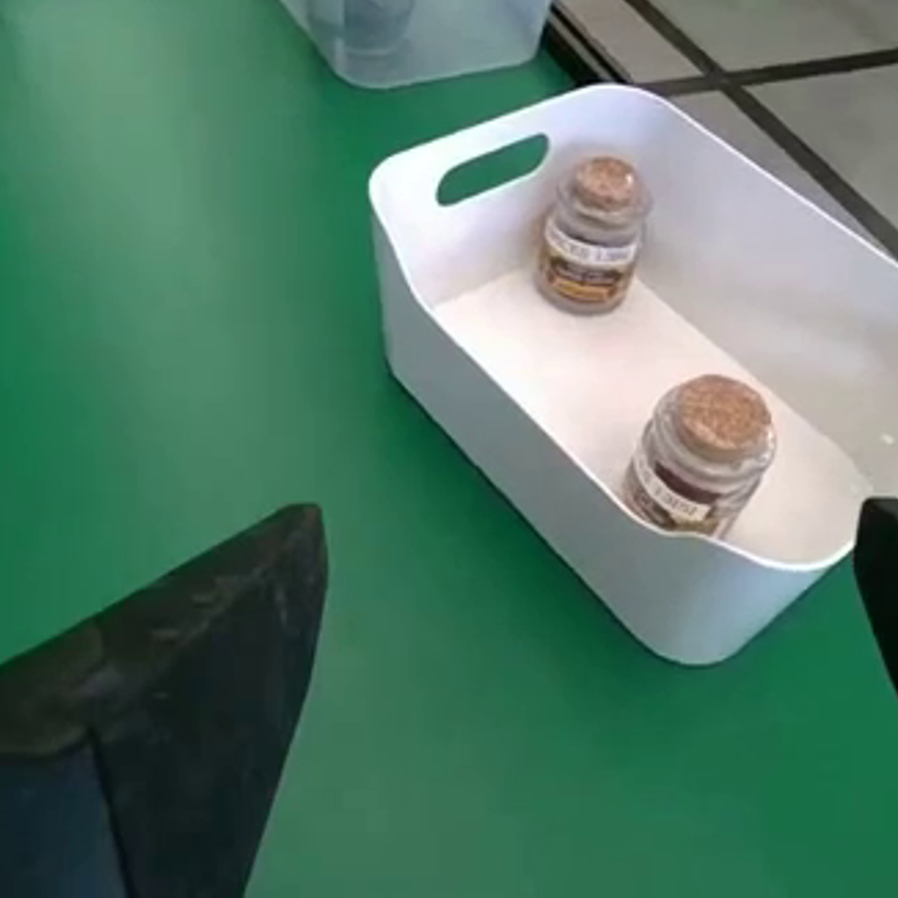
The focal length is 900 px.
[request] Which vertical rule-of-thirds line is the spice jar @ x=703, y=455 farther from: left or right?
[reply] Left
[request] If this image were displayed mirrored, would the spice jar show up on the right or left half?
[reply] Left
